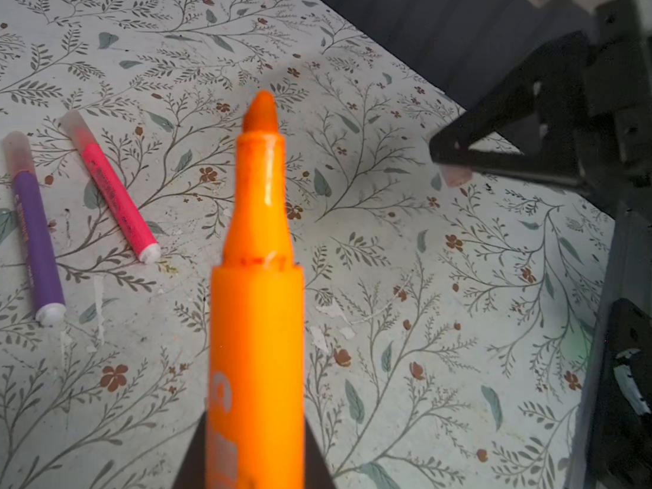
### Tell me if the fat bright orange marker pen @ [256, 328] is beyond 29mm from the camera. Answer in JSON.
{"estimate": true}

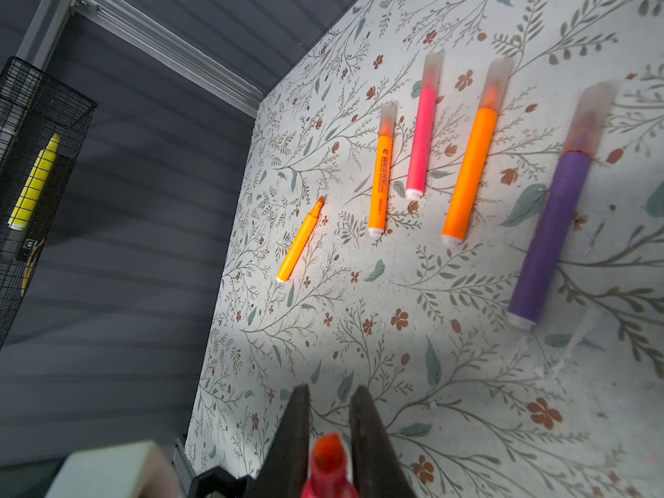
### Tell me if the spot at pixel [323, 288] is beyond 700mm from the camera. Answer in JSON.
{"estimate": false}

